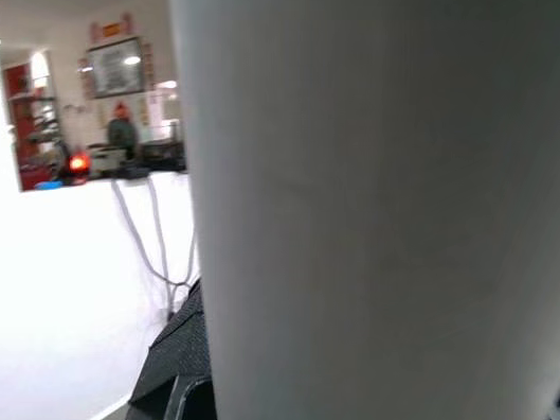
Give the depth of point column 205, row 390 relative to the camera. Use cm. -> Its depth is about 6.7 centimeters.
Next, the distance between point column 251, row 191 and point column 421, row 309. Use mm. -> About 23 millimeters apart.
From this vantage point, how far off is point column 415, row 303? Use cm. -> 4.7 centimeters.
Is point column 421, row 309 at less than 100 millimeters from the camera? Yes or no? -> yes
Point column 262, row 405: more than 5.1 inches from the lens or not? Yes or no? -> no
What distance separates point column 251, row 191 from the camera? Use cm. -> About 4.6 centimeters.
